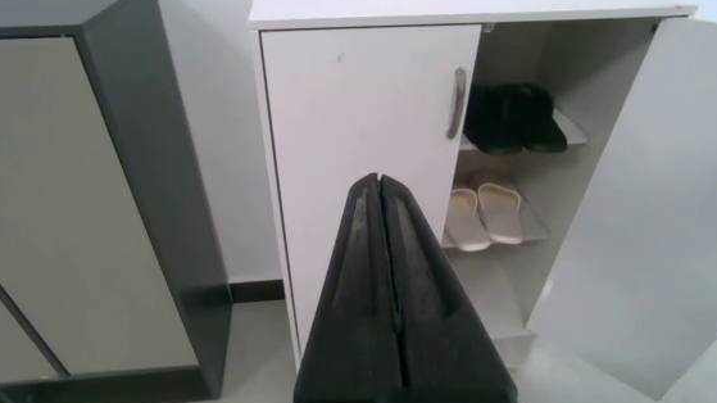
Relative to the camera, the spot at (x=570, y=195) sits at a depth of 70 centimeters.
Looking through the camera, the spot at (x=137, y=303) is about 65 centimeters away.
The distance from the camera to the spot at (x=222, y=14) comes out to 67 centimeters.
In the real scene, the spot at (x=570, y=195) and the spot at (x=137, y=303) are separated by 73 centimeters, point to point.
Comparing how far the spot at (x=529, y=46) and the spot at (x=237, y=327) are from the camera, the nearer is the spot at (x=529, y=46).
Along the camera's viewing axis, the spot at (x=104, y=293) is 63 centimeters out.
